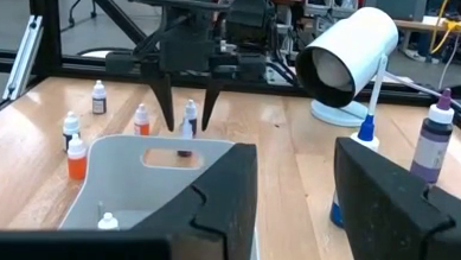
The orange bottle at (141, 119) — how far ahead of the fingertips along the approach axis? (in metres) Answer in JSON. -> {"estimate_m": 0.351}
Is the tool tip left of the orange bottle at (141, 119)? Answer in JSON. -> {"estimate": false}
